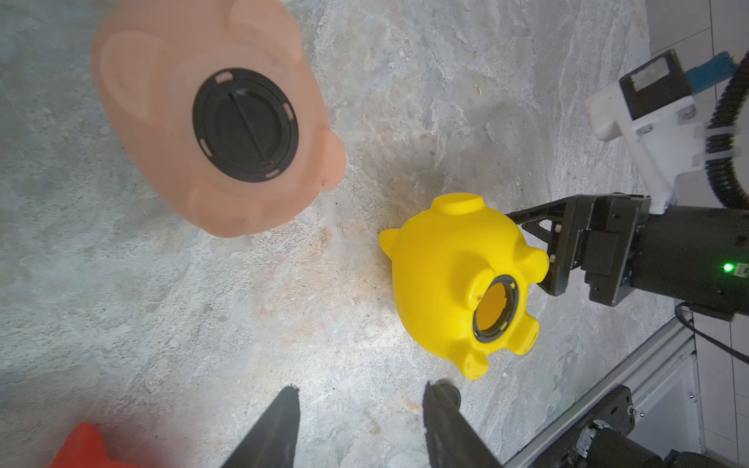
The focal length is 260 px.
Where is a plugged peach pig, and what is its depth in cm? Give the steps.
Position in the image: (219, 118)
Opposite edges: (122, 142), (311, 71)
Size in the image = √((311 − 122)² + (142 − 71)²) = 202 px
True size ≈ 8.4 cm
Distance = focal length × true size ÷ size in the image = 260 × 8.4 ÷ 202 = 10.8 cm
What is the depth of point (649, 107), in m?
0.159
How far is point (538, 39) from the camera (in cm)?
30.0
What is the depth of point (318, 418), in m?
0.230
